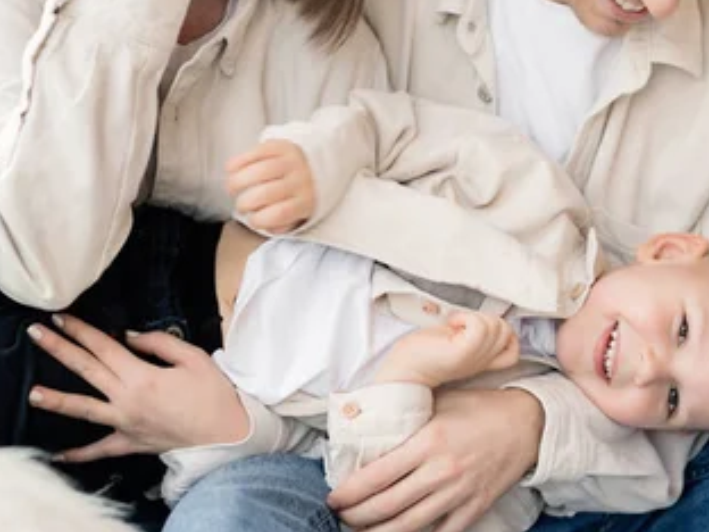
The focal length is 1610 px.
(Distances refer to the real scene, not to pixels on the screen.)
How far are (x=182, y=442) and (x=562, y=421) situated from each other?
0.30 m

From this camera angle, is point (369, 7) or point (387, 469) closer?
point (387, 469)

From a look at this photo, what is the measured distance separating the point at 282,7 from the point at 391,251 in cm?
29

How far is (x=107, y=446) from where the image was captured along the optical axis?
130 cm

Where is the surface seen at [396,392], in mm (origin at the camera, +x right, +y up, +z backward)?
(33, -97, -1250)

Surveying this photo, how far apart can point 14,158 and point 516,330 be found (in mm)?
448

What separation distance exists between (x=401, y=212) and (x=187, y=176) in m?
0.22

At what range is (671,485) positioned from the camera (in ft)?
4.52

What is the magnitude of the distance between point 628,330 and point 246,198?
1.08 feet

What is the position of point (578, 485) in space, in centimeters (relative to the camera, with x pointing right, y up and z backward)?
(18, -18, -133)

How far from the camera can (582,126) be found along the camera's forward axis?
4.75ft

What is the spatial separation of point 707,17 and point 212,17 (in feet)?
1.51

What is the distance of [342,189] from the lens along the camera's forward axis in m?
1.31

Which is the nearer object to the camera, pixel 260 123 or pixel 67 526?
pixel 67 526

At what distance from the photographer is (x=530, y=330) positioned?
4.53 ft

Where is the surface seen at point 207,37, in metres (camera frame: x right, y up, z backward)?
(-0.13, 0.20, -1.43)

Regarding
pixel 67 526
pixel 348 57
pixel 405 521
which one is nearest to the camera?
pixel 67 526

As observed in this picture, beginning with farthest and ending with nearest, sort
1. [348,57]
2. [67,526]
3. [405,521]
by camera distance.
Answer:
[348,57] → [405,521] → [67,526]

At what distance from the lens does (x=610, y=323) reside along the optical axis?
4.34 feet

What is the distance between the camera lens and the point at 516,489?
1.34 meters

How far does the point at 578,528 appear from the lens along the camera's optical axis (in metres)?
1.39

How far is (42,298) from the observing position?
125cm
